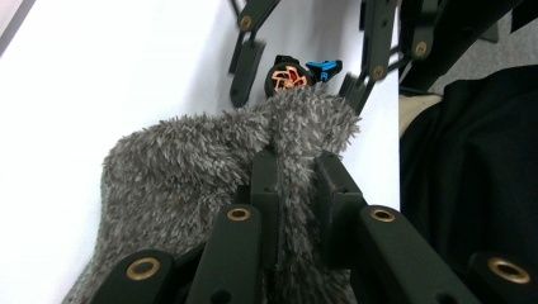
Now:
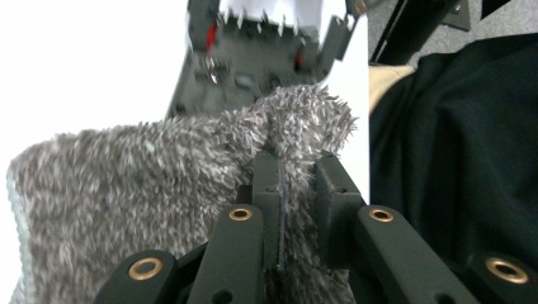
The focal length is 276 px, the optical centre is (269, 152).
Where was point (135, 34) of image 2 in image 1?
[190, 87]
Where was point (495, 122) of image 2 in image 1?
[525, 158]
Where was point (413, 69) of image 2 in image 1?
[439, 97]
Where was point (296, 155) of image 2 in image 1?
moved
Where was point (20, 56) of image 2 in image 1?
[98, 110]
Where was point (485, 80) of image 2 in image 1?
[514, 113]
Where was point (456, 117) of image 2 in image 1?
[484, 151]
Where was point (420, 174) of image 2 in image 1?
[448, 207]
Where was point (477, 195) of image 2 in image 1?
[507, 232]
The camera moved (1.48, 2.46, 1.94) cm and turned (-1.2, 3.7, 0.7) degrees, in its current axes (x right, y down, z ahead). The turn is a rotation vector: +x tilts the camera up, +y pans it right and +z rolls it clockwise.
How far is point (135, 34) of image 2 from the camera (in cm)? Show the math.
In image 1: (190, 87)
Lens distortion: small
Without the rotation = (190, 87) rotated by (1.2, -3.7, -0.7) degrees = (169, 81)
Shift in y = 81 − 34 = 47 px
Pixels from centre = 81 − 152 = -71 px
Depth = (focal length × move down − pixels from centre × move ahead) ÷ shift = (276 × 2.46 − (-71) × 1.94) ÷ 47 = (678.96 − (-137.74)) ÷ 47 = 816.7 ÷ 47 = 17.4 cm
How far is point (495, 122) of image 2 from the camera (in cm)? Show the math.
In image 1: (525, 158)
Lens distortion: small
Without the rotation = (525, 158) rotated by (1.2, -3.7, -0.7) degrees = (494, 149)
Shift in y = 149 − 122 = 27 px
Pixels from centre = 149 − 152 = -3 px
Depth = (focal length × move down − pixels from centre × move ahead) ÷ shift = (276 × 2.46 − (-3) × 1.94) ÷ 27 = (678.96 − (-5.82)) ÷ 27 = 684.78 ÷ 27 = 25.4 cm
